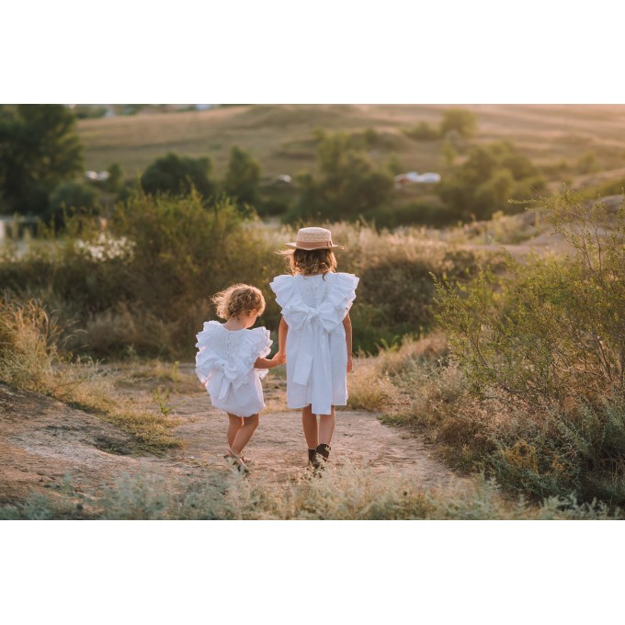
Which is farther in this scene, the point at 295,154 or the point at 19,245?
the point at 295,154

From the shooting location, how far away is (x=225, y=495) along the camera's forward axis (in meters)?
5.55

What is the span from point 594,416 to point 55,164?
50.4m

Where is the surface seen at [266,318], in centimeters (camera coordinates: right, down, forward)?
(-62, 8, 1202)

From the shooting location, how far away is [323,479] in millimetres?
5434

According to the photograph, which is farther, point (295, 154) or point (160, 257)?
point (295, 154)

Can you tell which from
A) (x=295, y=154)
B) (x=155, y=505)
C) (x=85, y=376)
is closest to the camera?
(x=155, y=505)

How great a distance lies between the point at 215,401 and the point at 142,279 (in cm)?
621

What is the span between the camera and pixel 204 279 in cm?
1217

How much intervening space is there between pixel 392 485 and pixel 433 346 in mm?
4031

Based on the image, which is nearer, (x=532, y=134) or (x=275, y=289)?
(x=275, y=289)

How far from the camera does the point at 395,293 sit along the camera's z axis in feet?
40.2

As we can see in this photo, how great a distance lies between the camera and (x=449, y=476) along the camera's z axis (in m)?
6.00

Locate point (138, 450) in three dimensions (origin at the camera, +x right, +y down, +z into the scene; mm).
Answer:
(-1290, 1025, 6621)

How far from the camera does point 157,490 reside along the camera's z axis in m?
5.54

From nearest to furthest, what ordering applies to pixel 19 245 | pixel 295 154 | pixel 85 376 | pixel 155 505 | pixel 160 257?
pixel 155 505 < pixel 85 376 < pixel 160 257 < pixel 19 245 < pixel 295 154

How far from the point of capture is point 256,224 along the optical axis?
13.0 meters

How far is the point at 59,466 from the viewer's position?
595 centimetres

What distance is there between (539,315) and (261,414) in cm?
279

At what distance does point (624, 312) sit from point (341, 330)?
6.34 feet

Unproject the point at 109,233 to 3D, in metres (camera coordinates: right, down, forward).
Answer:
(-2.83, -1.10, 12.48)

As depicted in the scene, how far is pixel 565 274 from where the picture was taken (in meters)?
6.25

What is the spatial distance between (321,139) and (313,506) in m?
53.8
